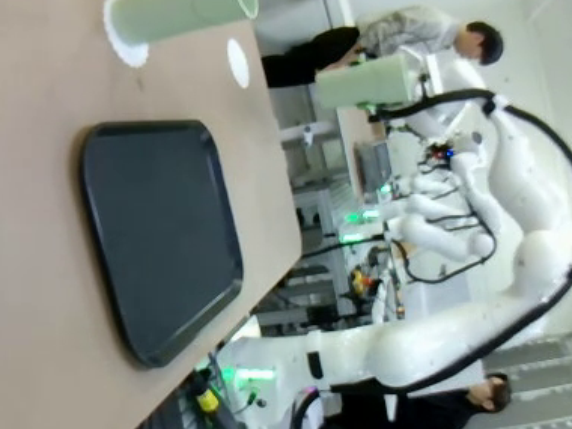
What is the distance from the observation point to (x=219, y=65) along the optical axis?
3.061 ft

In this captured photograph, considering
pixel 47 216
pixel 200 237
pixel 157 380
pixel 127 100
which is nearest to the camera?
pixel 47 216

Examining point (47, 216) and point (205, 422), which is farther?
point (205, 422)

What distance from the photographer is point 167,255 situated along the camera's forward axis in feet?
2.098

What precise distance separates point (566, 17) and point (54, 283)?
4.485 metres

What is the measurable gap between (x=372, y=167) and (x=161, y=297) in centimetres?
204.1

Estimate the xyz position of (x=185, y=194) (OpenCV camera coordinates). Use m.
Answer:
(-0.131, -0.027, 0.716)

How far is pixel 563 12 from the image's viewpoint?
12.573 ft

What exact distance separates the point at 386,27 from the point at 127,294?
7.596 ft

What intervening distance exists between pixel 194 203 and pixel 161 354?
0.782 feet

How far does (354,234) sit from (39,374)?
2342mm

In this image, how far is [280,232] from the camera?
1087 millimetres

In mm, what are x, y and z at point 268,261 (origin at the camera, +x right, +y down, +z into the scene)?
(-31, 84, 985)

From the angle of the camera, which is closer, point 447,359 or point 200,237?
point 200,237

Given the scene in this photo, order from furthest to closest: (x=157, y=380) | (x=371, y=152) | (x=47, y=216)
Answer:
(x=371, y=152) > (x=157, y=380) > (x=47, y=216)

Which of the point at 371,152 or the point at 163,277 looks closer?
the point at 163,277

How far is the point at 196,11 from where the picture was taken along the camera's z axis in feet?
1.939

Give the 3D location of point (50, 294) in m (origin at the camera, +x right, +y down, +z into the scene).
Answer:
(-0.198, 0.065, 0.430)

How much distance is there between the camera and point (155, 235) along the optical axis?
24.51 inches

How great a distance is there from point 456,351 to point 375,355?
0.508 feet

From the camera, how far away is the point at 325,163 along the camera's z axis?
4202 millimetres

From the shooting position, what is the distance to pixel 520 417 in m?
4.028

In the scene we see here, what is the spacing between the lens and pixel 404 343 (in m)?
0.976
